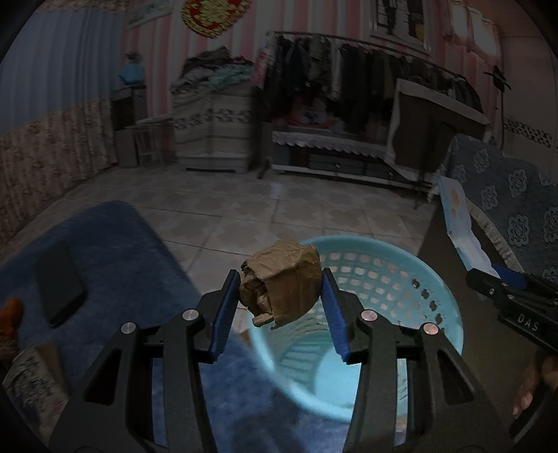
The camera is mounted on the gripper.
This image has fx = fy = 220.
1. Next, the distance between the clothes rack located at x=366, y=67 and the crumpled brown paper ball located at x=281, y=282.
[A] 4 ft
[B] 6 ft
B
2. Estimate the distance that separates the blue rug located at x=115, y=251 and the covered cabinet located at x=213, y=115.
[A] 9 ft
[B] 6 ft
B
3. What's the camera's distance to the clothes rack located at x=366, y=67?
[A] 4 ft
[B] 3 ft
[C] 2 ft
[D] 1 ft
A
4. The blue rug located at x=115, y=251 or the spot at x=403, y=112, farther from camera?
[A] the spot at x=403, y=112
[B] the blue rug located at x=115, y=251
A
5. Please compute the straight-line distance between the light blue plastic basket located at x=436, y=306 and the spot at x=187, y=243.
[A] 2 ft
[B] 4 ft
B
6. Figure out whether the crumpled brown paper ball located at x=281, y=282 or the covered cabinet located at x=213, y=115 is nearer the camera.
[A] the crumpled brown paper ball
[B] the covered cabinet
A
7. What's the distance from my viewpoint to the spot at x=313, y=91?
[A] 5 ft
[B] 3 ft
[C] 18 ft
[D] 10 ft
A
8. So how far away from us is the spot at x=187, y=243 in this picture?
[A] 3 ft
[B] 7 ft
A
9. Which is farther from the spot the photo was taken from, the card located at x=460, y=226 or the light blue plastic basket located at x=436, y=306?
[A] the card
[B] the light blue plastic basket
B
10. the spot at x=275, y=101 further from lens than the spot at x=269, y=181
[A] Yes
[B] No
B
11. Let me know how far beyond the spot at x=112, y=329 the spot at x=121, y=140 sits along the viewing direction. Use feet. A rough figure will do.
6 ft.
